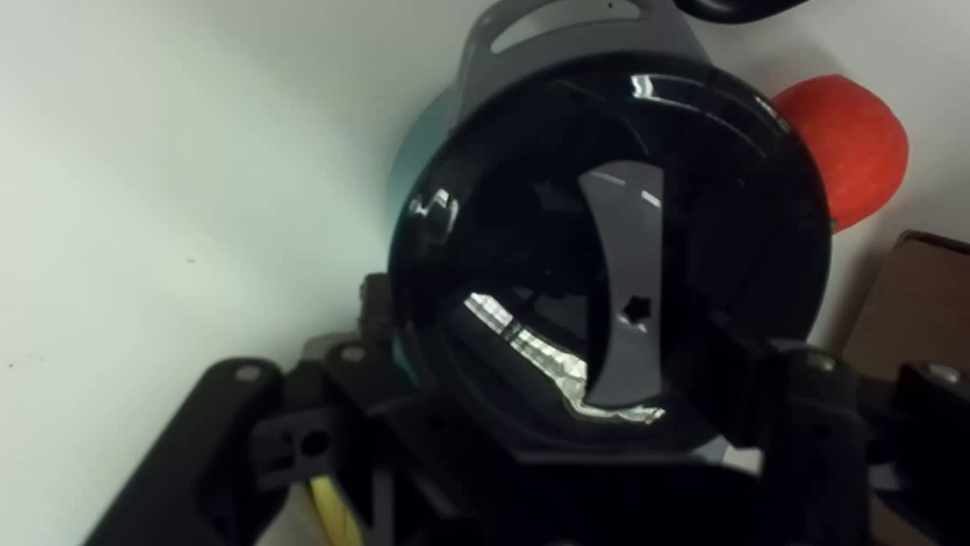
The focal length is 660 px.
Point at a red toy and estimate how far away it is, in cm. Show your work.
Position in the image: (855, 151)
Endpoints: (820, 76), (881, 207)
Apparent size = sqrt((881 - 820)**2 + (207 - 76)**2) = 145 px
Physical size ~ 4.6 cm
Distance from the camera = focal length * physical size / apparent size = 660 * 4.6 / 145 = 20.9 cm
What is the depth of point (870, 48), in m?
0.238
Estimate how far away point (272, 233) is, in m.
0.239
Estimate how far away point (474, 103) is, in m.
0.160
